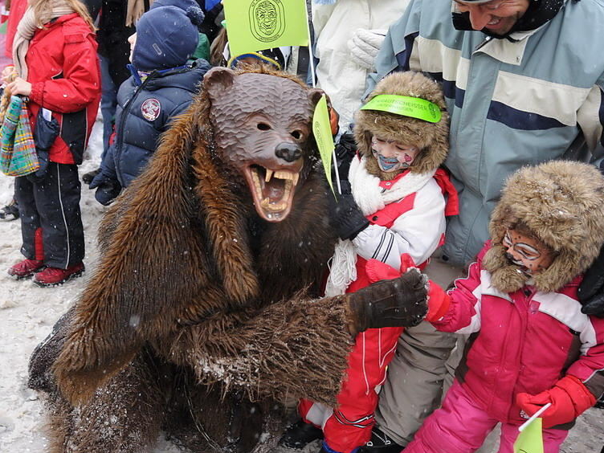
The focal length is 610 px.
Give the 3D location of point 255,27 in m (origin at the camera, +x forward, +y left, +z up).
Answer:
(2.35, 0.18, 0.78)

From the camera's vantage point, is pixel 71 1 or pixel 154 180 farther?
pixel 71 1

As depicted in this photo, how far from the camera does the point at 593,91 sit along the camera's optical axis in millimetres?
2139

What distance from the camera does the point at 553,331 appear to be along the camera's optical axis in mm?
2241

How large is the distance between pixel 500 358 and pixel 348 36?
1712 millimetres

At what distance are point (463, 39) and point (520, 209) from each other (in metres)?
0.75

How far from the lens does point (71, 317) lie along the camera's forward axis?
2.52 m

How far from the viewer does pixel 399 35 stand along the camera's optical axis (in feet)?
8.63

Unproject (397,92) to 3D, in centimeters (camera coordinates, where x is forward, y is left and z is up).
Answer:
(238, -37, 53)

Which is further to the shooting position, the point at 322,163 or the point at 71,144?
the point at 71,144

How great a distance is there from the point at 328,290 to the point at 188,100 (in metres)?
1.59

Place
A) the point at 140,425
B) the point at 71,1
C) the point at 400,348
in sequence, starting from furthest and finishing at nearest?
the point at 71,1 > the point at 400,348 > the point at 140,425

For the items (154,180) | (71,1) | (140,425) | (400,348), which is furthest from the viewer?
(71,1)

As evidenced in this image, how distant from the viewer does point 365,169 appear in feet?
8.29

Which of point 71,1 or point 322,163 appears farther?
point 71,1

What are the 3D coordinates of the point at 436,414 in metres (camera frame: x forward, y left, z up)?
(2.54, -0.56, -0.78)

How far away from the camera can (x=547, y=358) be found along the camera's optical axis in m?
2.27

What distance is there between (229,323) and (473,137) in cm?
118

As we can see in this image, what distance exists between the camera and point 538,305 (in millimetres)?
2233

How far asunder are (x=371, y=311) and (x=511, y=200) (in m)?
0.65

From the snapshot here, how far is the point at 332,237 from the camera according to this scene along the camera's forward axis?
2.17 metres

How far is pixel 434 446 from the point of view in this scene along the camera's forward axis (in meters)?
2.45

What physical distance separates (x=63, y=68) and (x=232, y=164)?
8.12 feet
